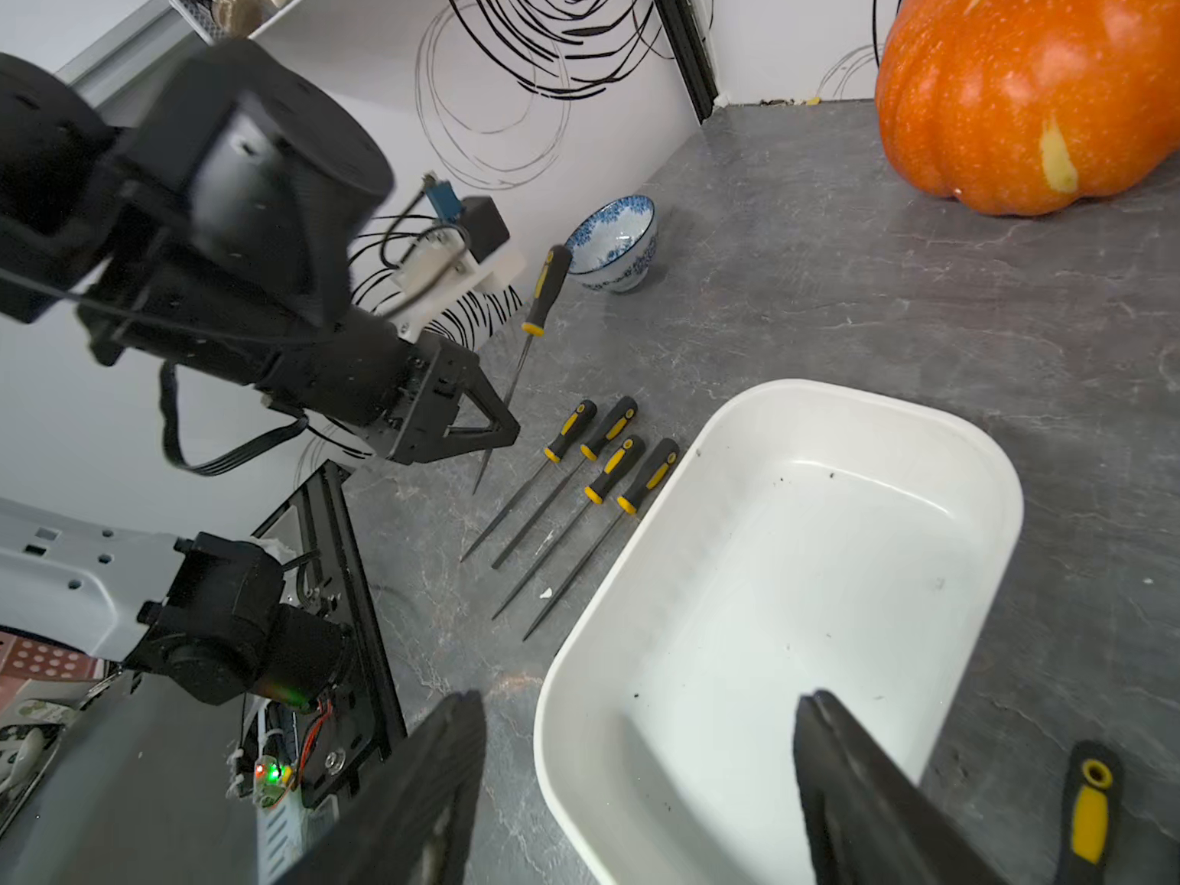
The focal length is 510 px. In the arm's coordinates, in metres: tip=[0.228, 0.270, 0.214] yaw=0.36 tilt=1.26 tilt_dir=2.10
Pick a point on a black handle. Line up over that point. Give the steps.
Black handle: pixel (583, 414)
Going straight down, the gripper lands at: (857, 849)
Error right in the image ~ -0.154 m
Error up in the image ~ 0.296 m
Image right, in the arm's axes = (cos(yaw), sin(yaw)) = (cos(0.36), sin(0.36)) = (0.936, 0.352)
Image up, in the arm's axes = (-sin(yaw), cos(yaw)) = (-0.352, 0.936)
Move = error right * image right + error up * image up = -0.154 * (0.936, 0.352) + 0.296 * (-0.352, 0.936) = (-0.248, 0.223) m
Target = tip + move = (0.228, 0.270) + (-0.248, 0.223) = (-0.020, 0.493) m
Length of the move = sqrt((-0.248)**2 + 0.223**2) = 0.334 m
Lined up before the move (within 0.02 m)? 0.334 >= 0.02, so no
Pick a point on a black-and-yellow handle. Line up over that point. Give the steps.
Black-and-yellow handle: pixel (1093, 775)
Going straight down, the gripper lands at: (857, 849)
Error right in the image ~ 0.096 m
Error up in the image ~ 0.017 m
Image right, in the arm's axes = (cos(yaw), sin(yaw)) = (cos(0.36), sin(0.36)) = (0.936, 0.352)
Image up, in the arm's axes = (-sin(yaw), cos(yaw)) = (-0.352, 0.936)
Move = error right * image right + error up * image up = 0.096 * (0.936, 0.352) + 0.017 * (-0.352, 0.936) = (0.084, 0.050) m
Target = tip + move = (0.228, 0.270) + (0.084, 0.050) = (0.312, 0.320) m
Length of the move = sqrt(0.084**2 + 0.050**2) = 0.098 m
Lined up before the move (within 0.02 m)? 0.098 >= 0.02, so no
